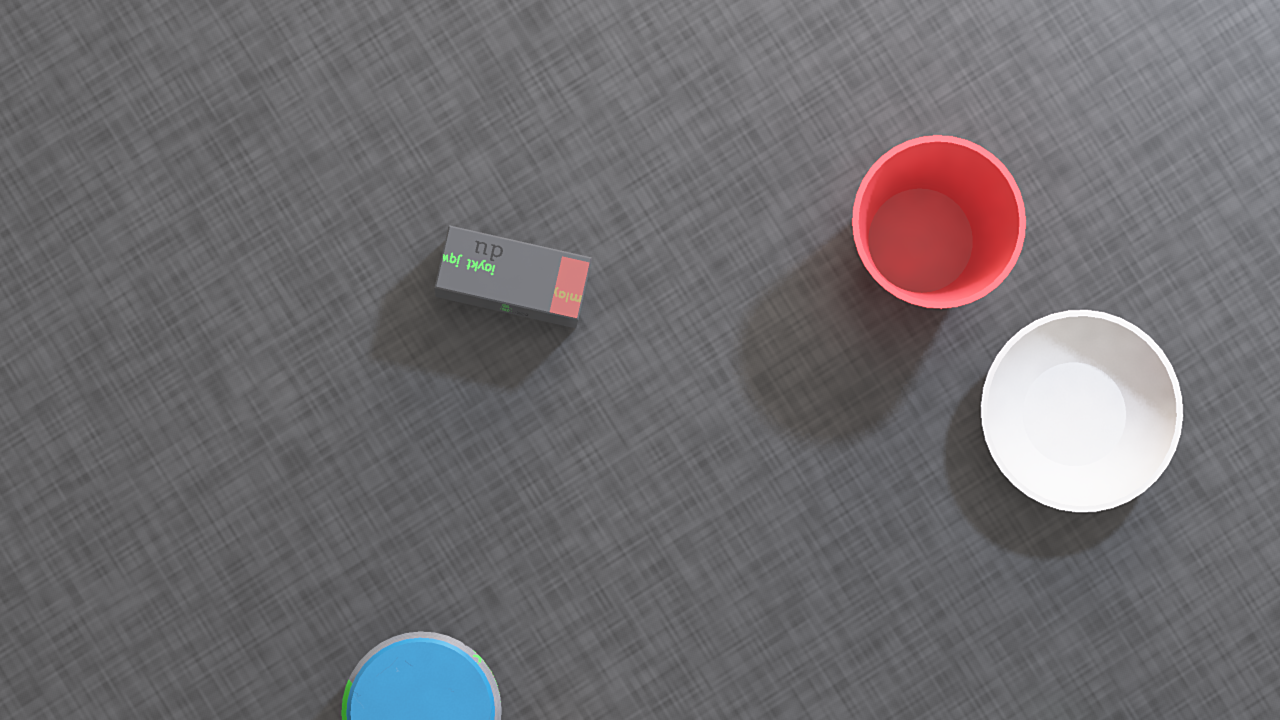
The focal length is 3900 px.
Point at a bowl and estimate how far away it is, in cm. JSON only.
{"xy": [1082, 411], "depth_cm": 198.2}
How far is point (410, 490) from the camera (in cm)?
197.0
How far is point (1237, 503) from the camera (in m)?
1.985
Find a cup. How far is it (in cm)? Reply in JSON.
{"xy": [939, 221], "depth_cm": 198.7}
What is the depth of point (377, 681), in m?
1.849
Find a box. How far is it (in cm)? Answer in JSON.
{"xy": [512, 276], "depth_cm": 193.2}
